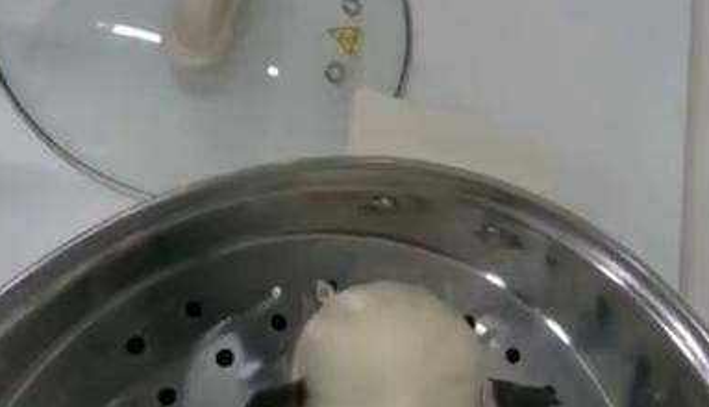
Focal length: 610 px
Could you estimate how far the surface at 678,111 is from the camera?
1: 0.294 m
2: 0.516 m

2

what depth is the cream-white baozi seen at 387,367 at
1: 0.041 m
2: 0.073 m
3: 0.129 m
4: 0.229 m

4

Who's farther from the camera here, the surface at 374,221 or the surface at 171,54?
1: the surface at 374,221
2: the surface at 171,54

2

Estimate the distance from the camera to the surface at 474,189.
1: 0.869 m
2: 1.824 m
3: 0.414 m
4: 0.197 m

4

